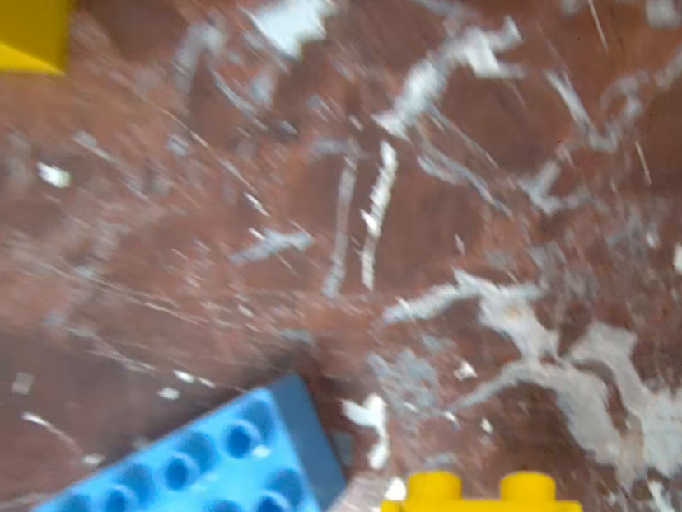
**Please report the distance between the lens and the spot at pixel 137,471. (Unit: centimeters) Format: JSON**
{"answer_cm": 14.5}

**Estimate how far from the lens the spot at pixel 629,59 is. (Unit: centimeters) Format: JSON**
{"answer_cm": 12.7}

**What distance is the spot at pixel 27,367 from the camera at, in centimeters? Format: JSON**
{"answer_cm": 17.8}

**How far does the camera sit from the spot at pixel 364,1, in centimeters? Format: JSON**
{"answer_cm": 14.9}

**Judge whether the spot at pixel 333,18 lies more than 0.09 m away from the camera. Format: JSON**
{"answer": true}

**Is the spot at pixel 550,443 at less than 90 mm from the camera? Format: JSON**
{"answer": false}

